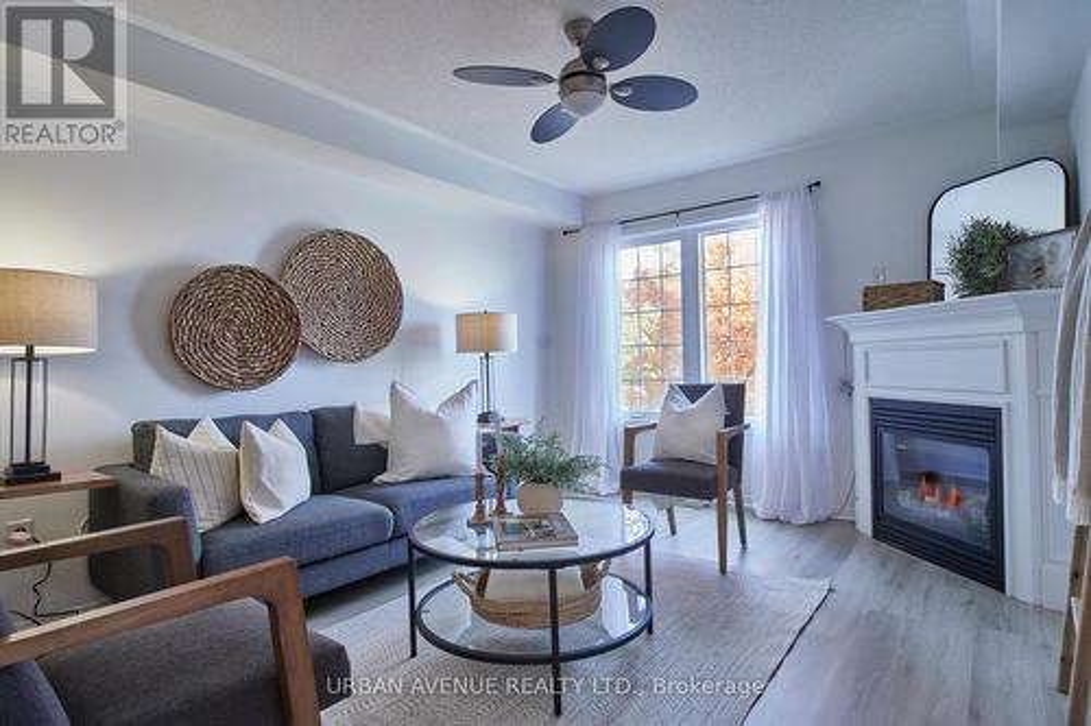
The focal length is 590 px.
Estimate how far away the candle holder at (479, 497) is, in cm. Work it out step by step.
Edge pixels: (479, 470), (478, 527)
Real span: about 22.0 cm
Span in the image = sqrt((479 - 478)^2 + (527 - 470)^2) = 57 px
Distance = focal length * real span / span in the image = 590 * 22.0 / 57 = 227.7 cm
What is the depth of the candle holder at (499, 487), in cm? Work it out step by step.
Edge pixels: (500, 455), (499, 517)
Real span: about 24.1 cm
Span in the image = sqrt((500 - 499)^2 + (517 - 455)^2) = 62 px
Distance = focal length * real span / span in the image = 590 * 24.1 / 62 = 229.3 cm
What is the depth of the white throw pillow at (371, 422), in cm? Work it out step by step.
Edge pixels: (371, 405), (371, 444)
Real span: about 21.7 cm
Span in the image = 444 - 405 = 39 px
Distance = focal length * real span / span in the image = 590 * 21.7 / 39 = 328.3 cm
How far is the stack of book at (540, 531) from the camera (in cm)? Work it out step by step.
Edge pixels: (493, 535), (574, 529)
Real span: about 27.9 cm
Span in the image = sqrt((574 - 493)^2 + (535 - 529)^2) = 81 px
Distance = focal length * real span / span in the image = 590 * 27.9 / 81 = 203.2 cm
